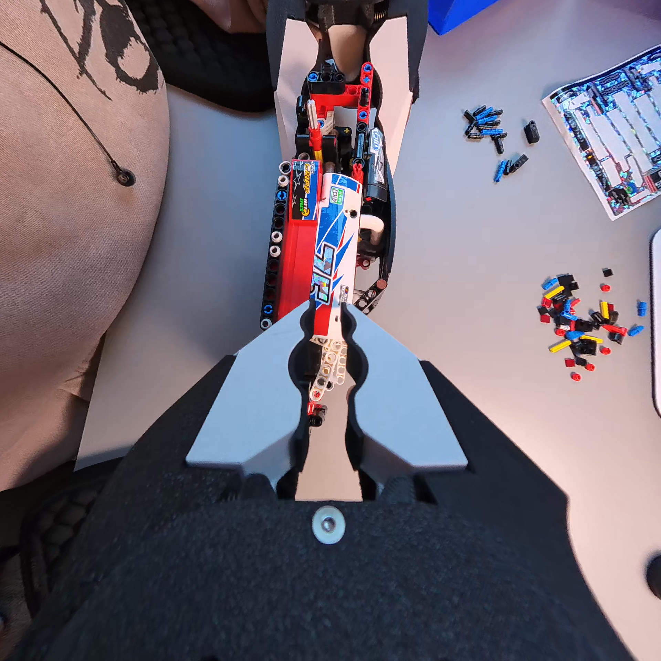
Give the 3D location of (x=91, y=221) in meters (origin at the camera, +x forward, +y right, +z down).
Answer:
(0.206, -0.177, -0.081)

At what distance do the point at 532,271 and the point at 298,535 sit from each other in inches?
13.81

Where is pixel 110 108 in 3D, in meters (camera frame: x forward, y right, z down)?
(0.209, -0.166, -0.167)

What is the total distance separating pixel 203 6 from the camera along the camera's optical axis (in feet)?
0.841

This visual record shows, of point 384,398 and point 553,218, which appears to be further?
point 553,218

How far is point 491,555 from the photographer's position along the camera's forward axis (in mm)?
46

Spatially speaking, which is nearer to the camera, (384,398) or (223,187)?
(384,398)

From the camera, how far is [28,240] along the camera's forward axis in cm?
17.2

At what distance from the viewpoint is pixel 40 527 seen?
21.3cm

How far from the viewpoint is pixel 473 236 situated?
0.297 m

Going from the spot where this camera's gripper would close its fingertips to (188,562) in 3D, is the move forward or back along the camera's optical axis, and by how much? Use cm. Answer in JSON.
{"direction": "back", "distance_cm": 10.8}

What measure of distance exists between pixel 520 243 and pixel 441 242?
9.0 centimetres

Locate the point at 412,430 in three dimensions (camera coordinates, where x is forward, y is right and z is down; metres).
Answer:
(0.071, 0.021, 0.025)

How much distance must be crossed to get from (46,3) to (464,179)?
346 millimetres

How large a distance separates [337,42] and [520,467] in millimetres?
276

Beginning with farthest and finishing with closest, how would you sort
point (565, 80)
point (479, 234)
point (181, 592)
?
1. point (565, 80)
2. point (479, 234)
3. point (181, 592)

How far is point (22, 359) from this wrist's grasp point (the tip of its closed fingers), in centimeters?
21.5

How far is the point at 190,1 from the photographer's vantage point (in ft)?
0.891

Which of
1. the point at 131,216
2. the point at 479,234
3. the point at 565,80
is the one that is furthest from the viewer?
the point at 565,80

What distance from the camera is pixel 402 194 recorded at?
294mm

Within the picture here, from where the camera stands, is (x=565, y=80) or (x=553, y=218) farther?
(x=565, y=80)

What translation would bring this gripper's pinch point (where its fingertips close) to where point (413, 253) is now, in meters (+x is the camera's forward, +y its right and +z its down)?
(0.136, 0.087, -0.066)

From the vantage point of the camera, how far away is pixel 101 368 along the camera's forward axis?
0.247 metres

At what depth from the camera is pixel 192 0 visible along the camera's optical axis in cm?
25.6

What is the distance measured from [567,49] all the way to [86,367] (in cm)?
63.3

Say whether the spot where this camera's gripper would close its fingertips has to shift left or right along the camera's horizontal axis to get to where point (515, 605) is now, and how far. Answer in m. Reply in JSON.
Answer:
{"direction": "right", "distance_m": 0.027}

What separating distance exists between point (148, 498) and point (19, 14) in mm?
269
